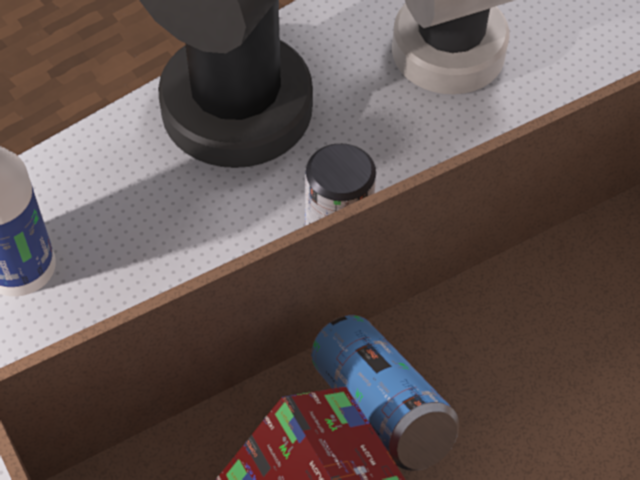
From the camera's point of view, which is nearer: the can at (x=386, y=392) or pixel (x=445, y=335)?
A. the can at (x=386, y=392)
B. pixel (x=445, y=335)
A.
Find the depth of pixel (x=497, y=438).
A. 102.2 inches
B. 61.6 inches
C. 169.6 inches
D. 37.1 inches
D.
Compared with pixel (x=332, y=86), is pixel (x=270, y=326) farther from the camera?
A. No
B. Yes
A.
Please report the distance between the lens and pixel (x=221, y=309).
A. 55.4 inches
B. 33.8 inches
B.
